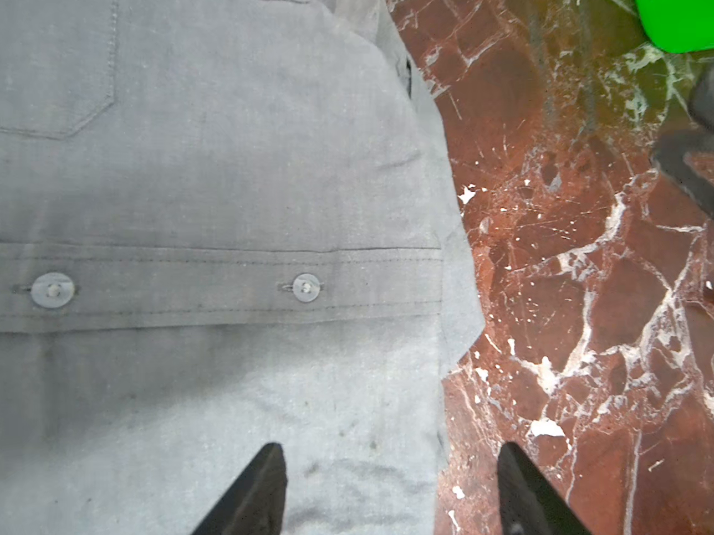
Question: I want to know how far the grey shirt located at (x=151, y=181) is from the camera. (in centimeters) Leave out the unit.
Answer: 15.9

Question: Give the depth of the point at (x=438, y=327) relative to the camera. (in centimeters) Leave out the unit.
Answer: 18.2

Question: Tell me the distance from the camera to the point at (x=60, y=59). (in centimeters) Leave out the unit.
Answer: 16.0

Question: Estimate the camera's range to the point at (x=177, y=458). (in centimeters) Leave out the unit.
Answer: 16.3

Question: Need to know the nearer one: the point at (x=524, y=211) or the point at (x=77, y=71).
Answer: point at (x=77, y=71)

Question: Estimate depth: the point at (x=270, y=285). (in centimeters) Leave out the unit.
Answer: 16.3

Question: Distance of the point at (x=11, y=265) from the lens? (in centimeters) Leave out the unit.
Answer: 14.2

